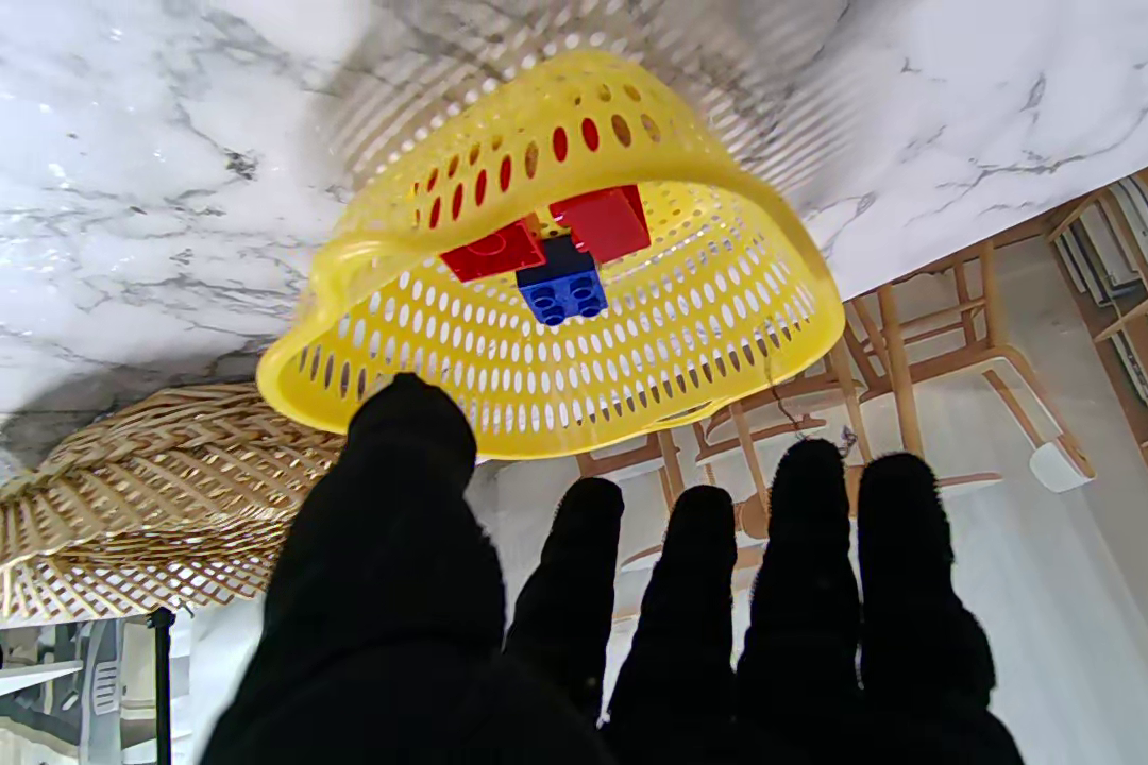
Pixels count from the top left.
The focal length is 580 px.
Given the yellow plastic basket at pixel 670,351 and the blue block at pixel 560,289, the farther one from the lens is the yellow plastic basket.
The real width of the blue block at pixel 560,289 is roughly 3 centimeters.
